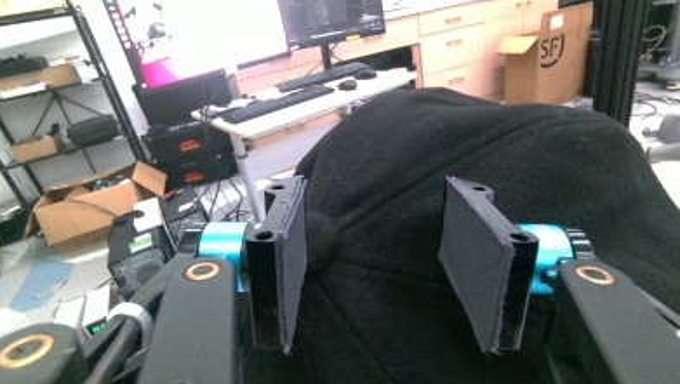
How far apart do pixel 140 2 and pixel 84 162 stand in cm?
163.5

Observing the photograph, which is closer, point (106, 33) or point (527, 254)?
point (527, 254)

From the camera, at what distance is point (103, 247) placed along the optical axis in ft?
6.680

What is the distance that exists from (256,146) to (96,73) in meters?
1.316

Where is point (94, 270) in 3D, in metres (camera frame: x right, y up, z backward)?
(-1.204, -0.384, -1.837)

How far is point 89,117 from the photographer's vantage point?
246.7 cm

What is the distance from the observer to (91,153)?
2445mm

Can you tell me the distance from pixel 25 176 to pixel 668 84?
4.515 metres

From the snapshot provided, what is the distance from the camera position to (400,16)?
8.225ft

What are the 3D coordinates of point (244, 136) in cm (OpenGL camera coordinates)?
(-30.2, 17.6, -119.1)

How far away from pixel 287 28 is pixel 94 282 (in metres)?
1.446

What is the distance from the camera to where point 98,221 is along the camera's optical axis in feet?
6.562

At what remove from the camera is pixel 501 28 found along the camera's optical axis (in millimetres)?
2828

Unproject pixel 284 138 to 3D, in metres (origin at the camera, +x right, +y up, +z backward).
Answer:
(-0.260, 0.252, -1.766)

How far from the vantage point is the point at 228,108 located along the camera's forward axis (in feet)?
4.866

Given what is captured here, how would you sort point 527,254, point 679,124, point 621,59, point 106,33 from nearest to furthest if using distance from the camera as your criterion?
1. point 527,254
2. point 621,59
3. point 679,124
4. point 106,33

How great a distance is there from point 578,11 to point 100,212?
10.714ft

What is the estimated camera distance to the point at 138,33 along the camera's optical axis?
4.162 feet

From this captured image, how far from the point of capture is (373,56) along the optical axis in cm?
251.4

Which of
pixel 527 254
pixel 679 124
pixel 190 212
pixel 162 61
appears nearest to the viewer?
pixel 527 254

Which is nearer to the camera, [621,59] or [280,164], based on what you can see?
[621,59]

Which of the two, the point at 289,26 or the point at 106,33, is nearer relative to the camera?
the point at 289,26

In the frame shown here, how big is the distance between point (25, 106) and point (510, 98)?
3.327m
